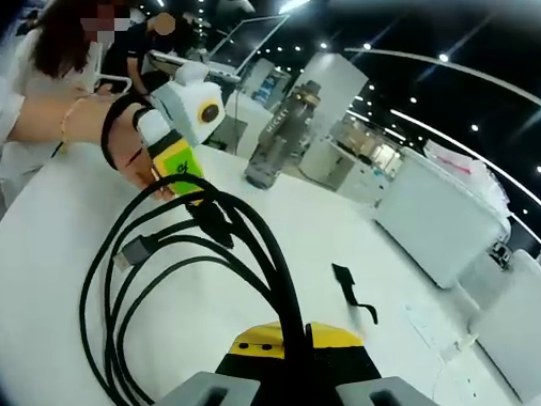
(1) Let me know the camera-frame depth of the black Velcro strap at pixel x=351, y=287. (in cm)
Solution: Measured from the camera, the black Velcro strap at pixel x=351, y=287 is 31.1 centimetres away.
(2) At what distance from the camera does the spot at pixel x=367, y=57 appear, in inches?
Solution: Looking through the camera, the spot at pixel x=367, y=57 is about 148.4 inches away.
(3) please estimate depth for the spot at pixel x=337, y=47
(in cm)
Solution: The range from the camera to the spot at pixel x=337, y=47 is 400.3 centimetres.
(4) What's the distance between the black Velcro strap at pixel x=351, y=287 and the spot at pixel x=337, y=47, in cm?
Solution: The direct distance between the black Velcro strap at pixel x=351, y=287 and the spot at pixel x=337, y=47 works out to 531.6 centimetres.
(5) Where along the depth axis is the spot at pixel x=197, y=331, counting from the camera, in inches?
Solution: The range from the camera to the spot at pixel x=197, y=331 is 6.4 inches.
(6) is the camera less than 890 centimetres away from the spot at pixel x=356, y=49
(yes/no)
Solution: yes
